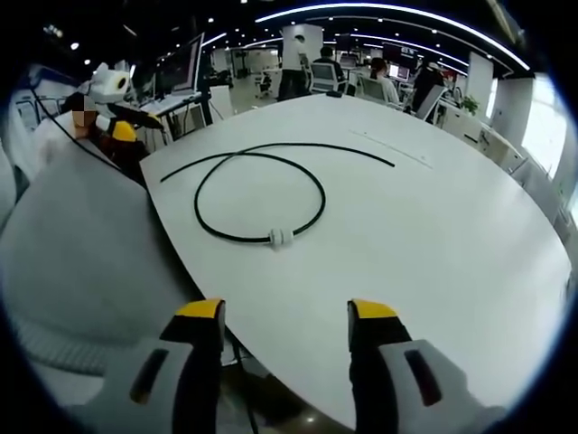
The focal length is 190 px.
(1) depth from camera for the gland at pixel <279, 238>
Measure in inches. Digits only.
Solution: 10.2
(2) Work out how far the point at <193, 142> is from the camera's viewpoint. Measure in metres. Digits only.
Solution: 0.543
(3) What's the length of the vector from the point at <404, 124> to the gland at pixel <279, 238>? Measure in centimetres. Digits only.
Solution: 77.0
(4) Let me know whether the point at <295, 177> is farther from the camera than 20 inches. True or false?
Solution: False.
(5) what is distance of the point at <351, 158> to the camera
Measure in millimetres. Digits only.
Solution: 419
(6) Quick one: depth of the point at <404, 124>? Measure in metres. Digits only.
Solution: 0.640
